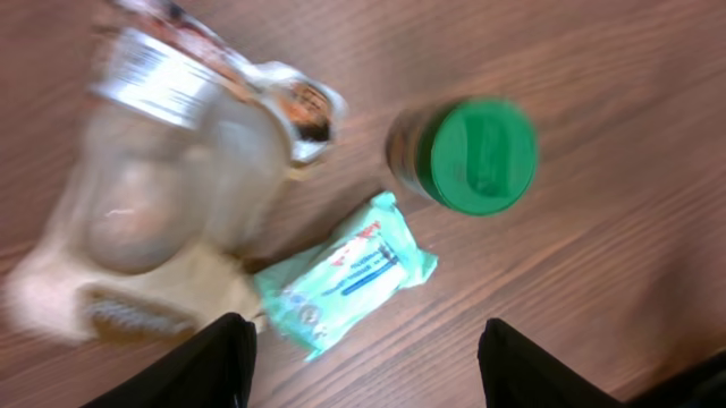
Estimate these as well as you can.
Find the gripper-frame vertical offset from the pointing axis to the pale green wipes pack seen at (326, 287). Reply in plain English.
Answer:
Move 9.2 cm down.
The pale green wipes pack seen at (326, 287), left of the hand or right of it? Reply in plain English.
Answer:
Left, judging by the image.
